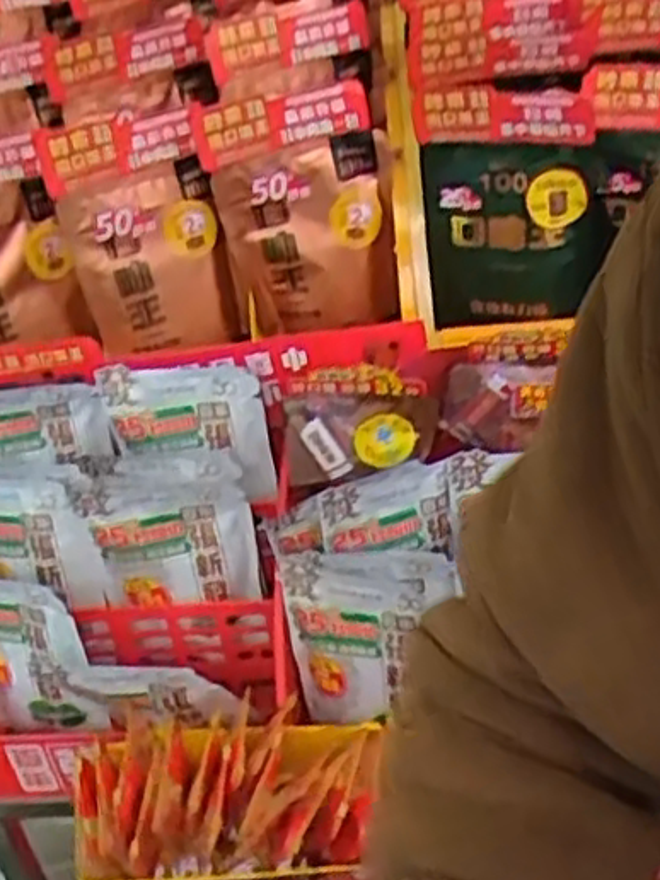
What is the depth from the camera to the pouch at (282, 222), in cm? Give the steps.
Edges: (282, 92), (330, 329)
Real span across the line of sight ≈ 23.4 cm
Apparent span = sqrt((330 - 282)^2 + (329 - 92)^2) = 242 px
Focal length ≈ 1050 px
Distance from the camera = focal length * real span / apparent span = 1050 * 23.4 / 242 = 101.5 cm
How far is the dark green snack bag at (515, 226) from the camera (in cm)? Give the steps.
Edges: (425, 234), (610, 234)
Real span across the line of sight ≈ 17.3 cm
Apparent span = 610 - 425 = 185 px
Distance from the camera = focal length * real span / apparent span = 1050 * 17.3 / 185 = 98.2 cm
